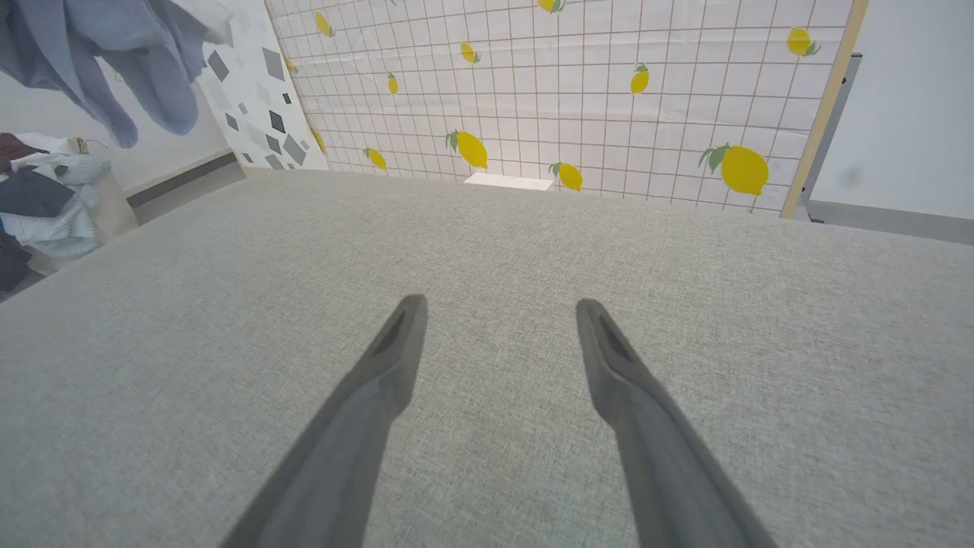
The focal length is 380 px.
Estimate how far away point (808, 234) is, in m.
0.257
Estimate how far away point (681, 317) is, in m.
0.198
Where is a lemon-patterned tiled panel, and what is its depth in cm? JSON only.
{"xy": [571, 92], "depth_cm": 74.9}
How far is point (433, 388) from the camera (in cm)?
17.8
